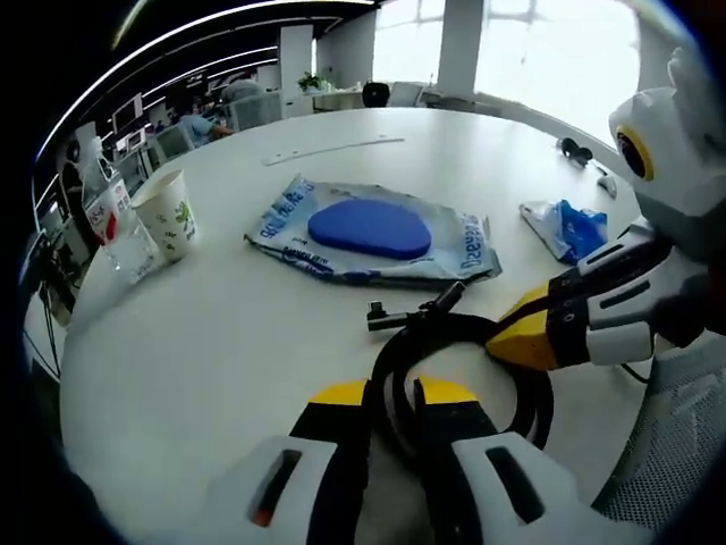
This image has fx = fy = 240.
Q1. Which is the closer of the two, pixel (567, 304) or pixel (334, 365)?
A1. Pixel (567, 304).

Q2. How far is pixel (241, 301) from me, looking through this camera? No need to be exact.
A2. Approximately 158 millimetres.

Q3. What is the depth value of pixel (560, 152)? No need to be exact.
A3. Maybe 712 millimetres.

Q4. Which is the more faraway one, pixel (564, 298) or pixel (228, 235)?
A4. Pixel (228, 235).

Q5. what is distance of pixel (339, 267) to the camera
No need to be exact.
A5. It's roughly 179 millimetres from the lens.

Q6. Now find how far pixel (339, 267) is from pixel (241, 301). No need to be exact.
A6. Looks like 82 millimetres.

